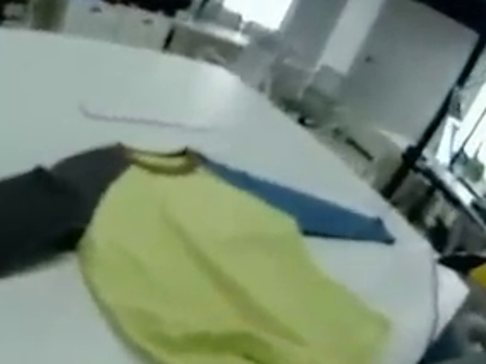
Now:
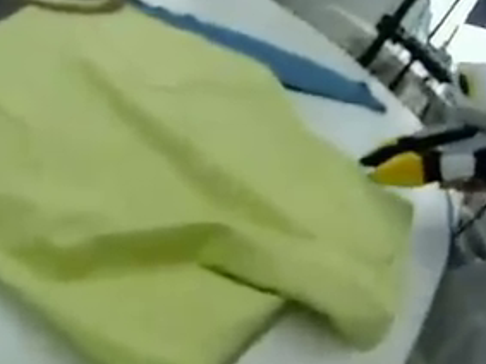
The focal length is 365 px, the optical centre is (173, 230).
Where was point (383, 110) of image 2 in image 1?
[392, 242]
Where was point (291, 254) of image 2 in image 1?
[287, 351]
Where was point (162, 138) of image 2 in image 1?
[222, 280]
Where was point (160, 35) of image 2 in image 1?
[222, 195]
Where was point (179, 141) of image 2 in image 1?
[231, 283]
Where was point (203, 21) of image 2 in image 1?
[253, 176]
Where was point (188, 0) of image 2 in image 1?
[243, 150]
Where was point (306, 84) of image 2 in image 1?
[324, 229]
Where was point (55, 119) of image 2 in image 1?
[163, 265]
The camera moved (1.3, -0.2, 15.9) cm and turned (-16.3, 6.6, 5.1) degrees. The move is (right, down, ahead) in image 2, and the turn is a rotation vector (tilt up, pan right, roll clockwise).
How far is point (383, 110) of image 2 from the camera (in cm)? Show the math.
In image 1: (392, 242)
Lens distortion: too large to triangulate
Depth ≈ 51.3 cm
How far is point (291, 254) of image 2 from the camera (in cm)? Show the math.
In image 1: (287, 351)
Lens distortion: too large to triangulate
Depth ≈ 17.2 cm
